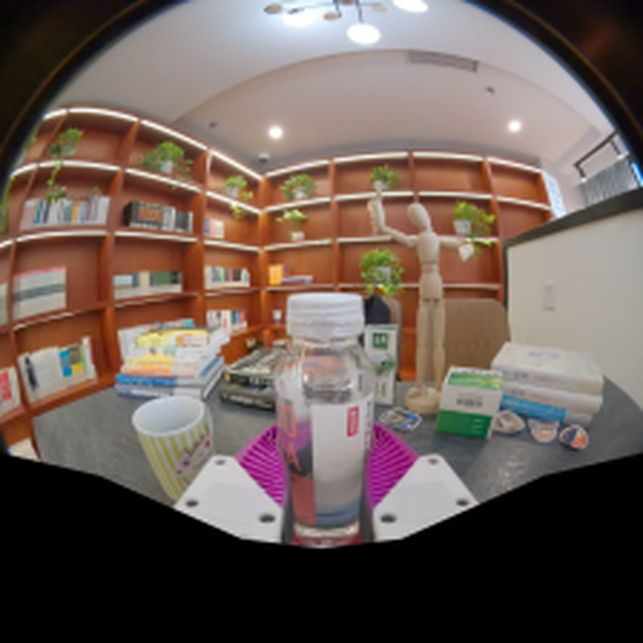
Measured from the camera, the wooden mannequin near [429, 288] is 1.1 feet away.
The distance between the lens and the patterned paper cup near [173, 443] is 0.5 feet.
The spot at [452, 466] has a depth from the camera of 0.7 feet.
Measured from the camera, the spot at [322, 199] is 7.2 feet away.
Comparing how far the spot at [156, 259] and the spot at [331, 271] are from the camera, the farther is the spot at [331, 271].
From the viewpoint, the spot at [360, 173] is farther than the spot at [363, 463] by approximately 7.0 feet.
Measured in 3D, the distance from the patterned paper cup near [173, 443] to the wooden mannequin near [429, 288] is 1.2 feet.
